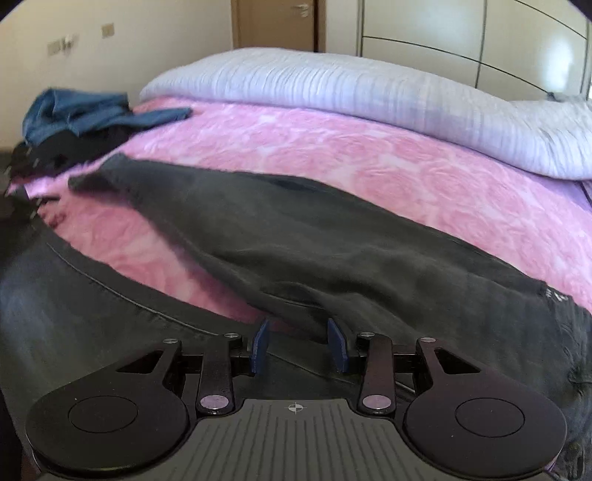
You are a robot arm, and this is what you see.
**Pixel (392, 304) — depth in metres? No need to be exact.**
The z-distance from the camera to pixel (392, 304) is 0.19 m.

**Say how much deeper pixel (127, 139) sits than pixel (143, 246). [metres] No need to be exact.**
From the viewpoint, pixel (127, 139) is farther than pixel (143, 246) by approximately 0.28 m.

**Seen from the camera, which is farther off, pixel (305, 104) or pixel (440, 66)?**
Of pixel (305, 104) and pixel (440, 66), the more remote from the camera is pixel (440, 66).

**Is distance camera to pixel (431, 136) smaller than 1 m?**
Yes

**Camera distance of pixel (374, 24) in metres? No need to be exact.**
The distance from the camera to pixel (374, 24) is 1.28 m.

